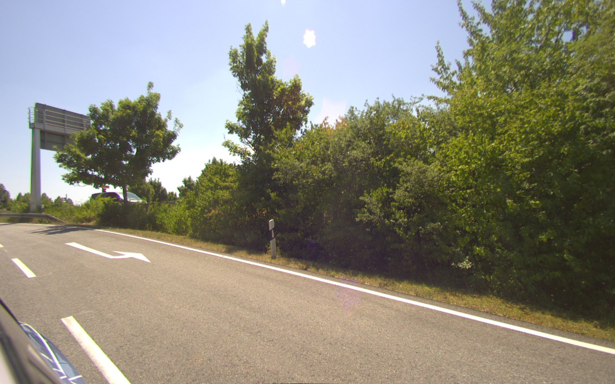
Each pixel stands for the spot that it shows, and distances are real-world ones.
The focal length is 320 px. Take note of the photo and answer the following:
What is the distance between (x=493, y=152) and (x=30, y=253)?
11558mm

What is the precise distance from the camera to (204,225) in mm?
13466

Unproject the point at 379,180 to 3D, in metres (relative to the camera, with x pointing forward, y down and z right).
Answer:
(7.43, -0.23, 1.79)

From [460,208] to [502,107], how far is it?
241 centimetres

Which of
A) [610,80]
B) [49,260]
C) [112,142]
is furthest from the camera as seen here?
[112,142]

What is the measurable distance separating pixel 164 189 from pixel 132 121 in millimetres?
57946

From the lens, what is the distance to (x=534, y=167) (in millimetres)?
5252

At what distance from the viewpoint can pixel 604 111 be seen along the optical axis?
450cm

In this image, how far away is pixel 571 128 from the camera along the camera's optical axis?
14.9 ft

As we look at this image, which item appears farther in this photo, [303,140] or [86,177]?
[86,177]

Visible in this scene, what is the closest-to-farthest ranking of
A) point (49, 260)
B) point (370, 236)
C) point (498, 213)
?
point (498, 213)
point (370, 236)
point (49, 260)

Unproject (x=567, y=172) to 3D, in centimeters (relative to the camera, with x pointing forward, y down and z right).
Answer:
(466, -27, 387)

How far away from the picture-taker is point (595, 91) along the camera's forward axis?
482cm

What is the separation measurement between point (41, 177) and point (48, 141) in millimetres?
3242

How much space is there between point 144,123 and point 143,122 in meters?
0.06

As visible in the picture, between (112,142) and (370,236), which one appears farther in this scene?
(112,142)

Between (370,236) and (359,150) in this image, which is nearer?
(370,236)

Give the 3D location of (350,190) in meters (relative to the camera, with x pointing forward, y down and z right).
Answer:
(8.76, -0.02, 1.32)

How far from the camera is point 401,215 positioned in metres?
6.39

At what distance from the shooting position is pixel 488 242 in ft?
18.9

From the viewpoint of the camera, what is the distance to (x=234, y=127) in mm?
12724

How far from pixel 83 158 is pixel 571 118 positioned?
1959 centimetres

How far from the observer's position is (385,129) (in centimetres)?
786
